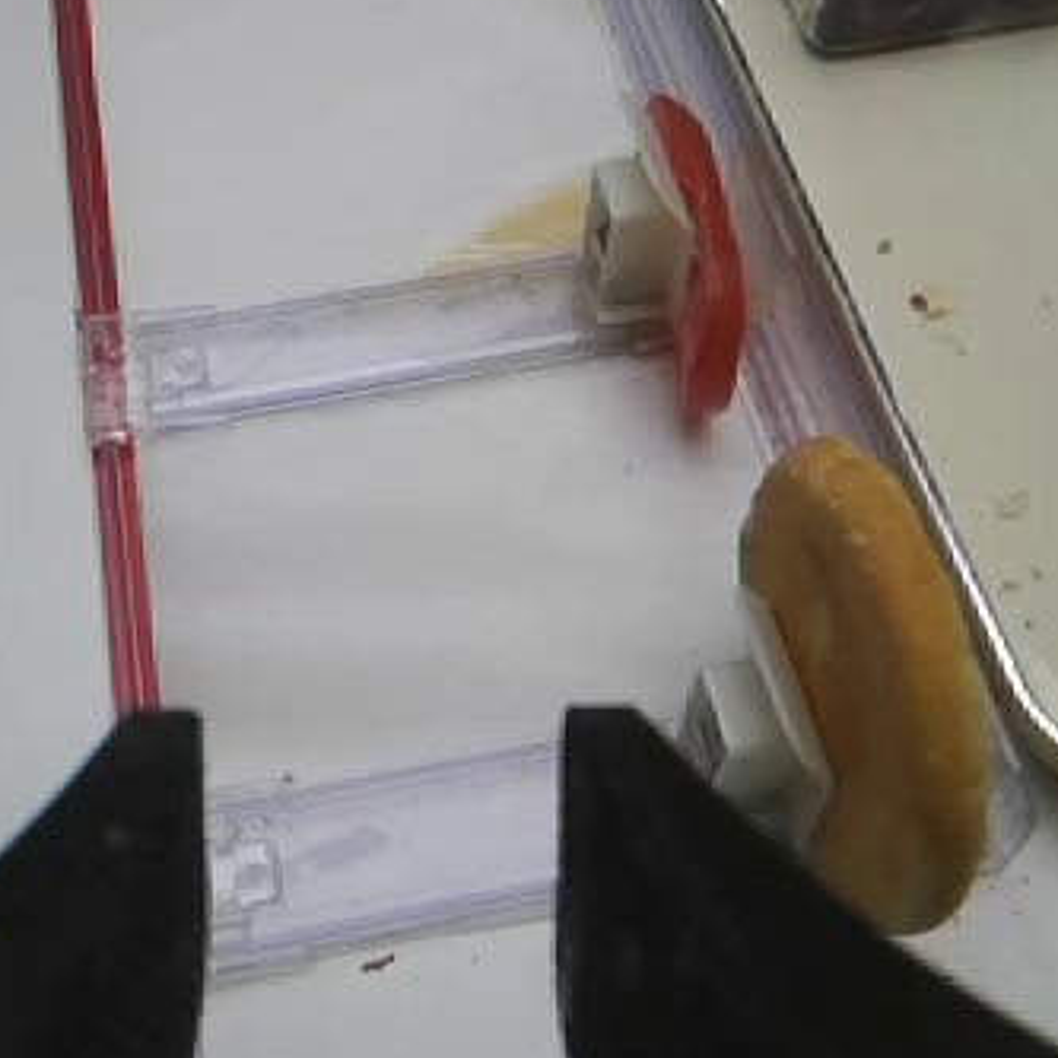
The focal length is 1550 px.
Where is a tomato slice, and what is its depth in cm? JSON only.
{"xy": [710, 303], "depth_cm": 35.2}
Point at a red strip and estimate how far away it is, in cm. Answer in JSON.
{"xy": [119, 494], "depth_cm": 38.7}
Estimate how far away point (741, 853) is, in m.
0.092
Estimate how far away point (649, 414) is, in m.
0.391
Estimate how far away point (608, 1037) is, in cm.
10.2
